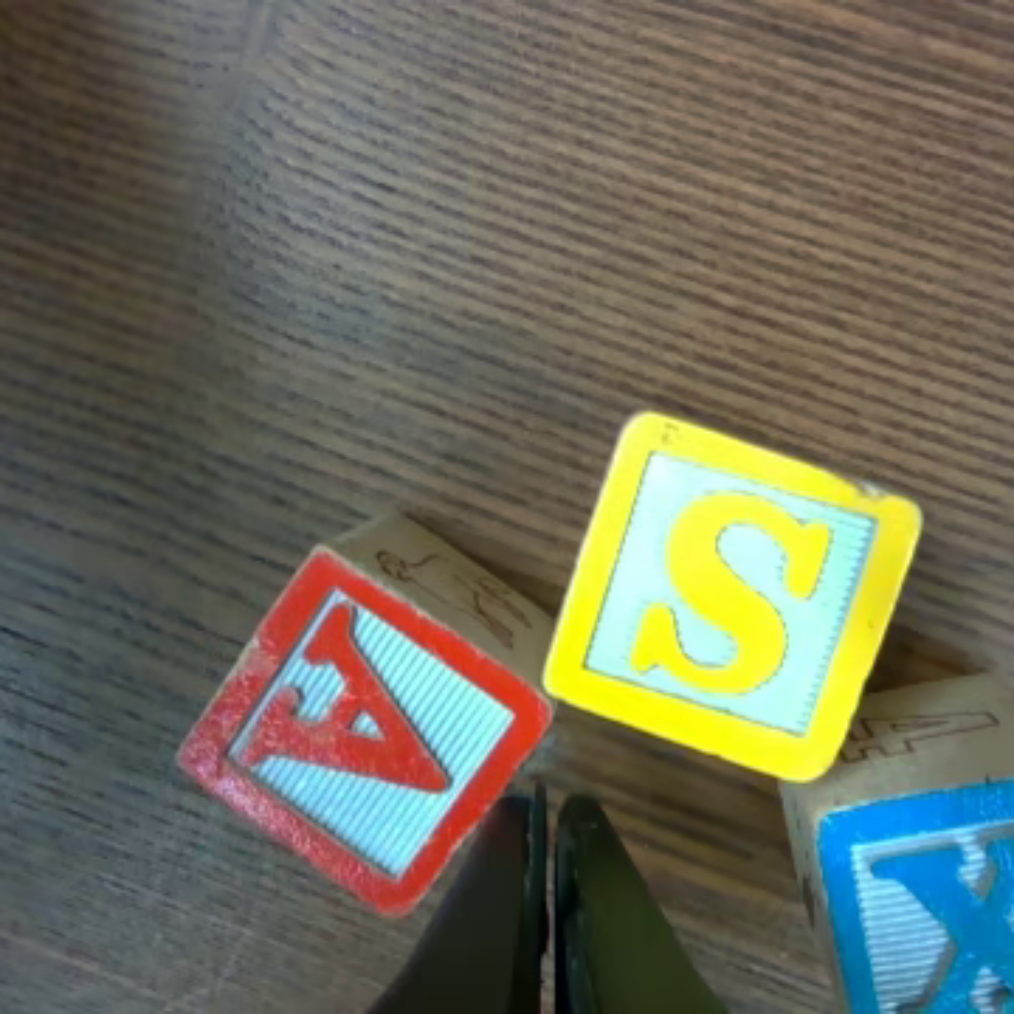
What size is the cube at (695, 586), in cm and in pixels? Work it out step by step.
Physical size ≈ 3.0 cm
Edges: (581, 546), (876, 650)
Size in pixels = sqrt((876 - 581)^2 + (650 - 546)^2) = 313 px
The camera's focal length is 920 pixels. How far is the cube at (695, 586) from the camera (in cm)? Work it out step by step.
Depth = focal length * physical size / size in pixels = 920 * 3.0 / 313 = 8.8 cm
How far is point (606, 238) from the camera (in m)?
0.113
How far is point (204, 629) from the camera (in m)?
0.124
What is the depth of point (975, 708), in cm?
10.5
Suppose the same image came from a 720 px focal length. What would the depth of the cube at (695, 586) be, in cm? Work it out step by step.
Depth = focal length * physical size / size in pixels = 720 * 3.0 / 313 = 6.9 cm
